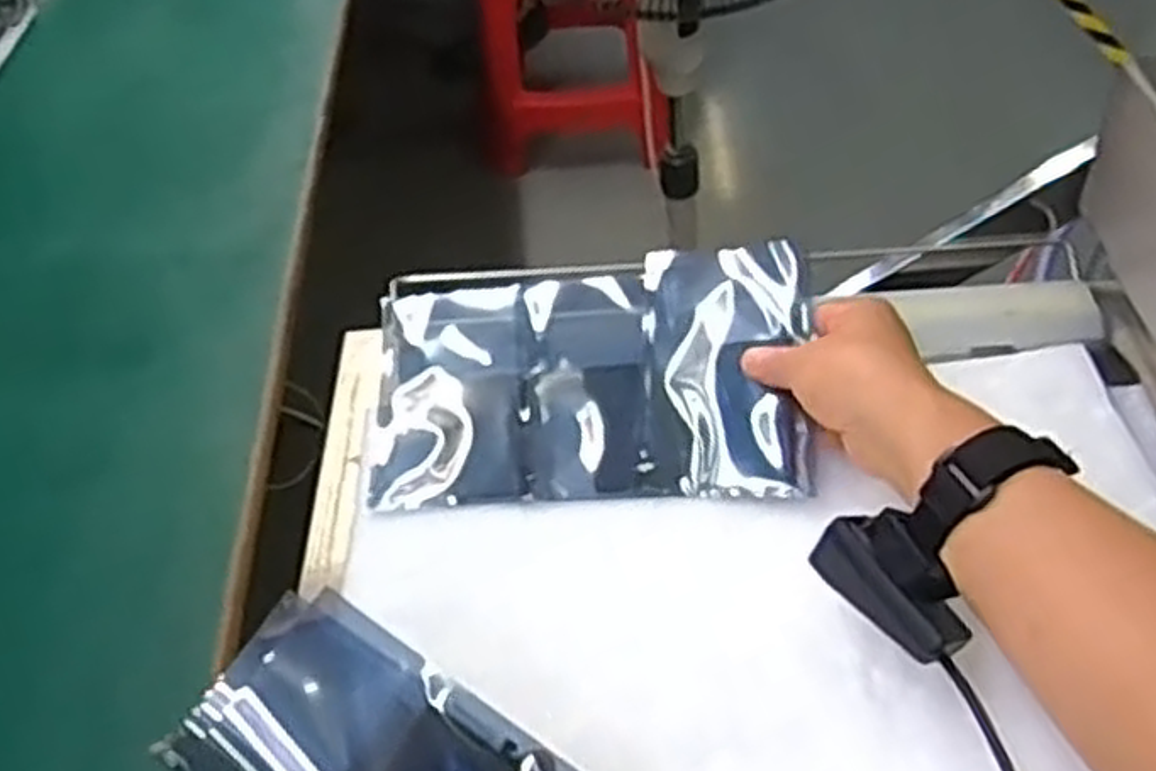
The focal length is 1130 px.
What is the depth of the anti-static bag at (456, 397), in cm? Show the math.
Edges: (446, 281), (446, 509)
Real size ≈ 12.8 cm
Apparent size = 509 - 281 = 228 px
Distance = focal length * real size / apparent size = 1130 * 12.8 / 228 = 63.4 cm
